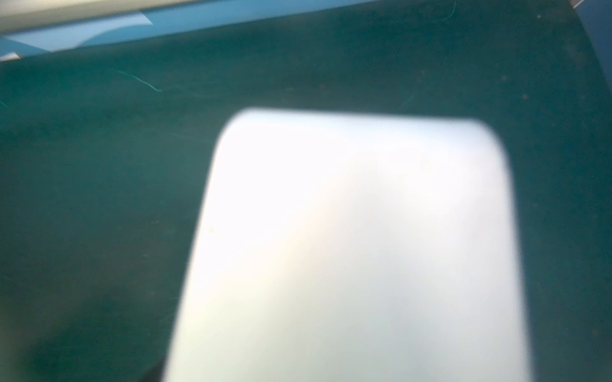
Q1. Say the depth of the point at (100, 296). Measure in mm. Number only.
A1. 155

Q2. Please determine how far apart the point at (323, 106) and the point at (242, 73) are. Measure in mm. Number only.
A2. 75

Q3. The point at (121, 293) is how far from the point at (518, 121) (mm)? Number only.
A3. 326

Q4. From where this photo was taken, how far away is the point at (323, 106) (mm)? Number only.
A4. 176

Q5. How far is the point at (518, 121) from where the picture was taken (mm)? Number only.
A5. 169

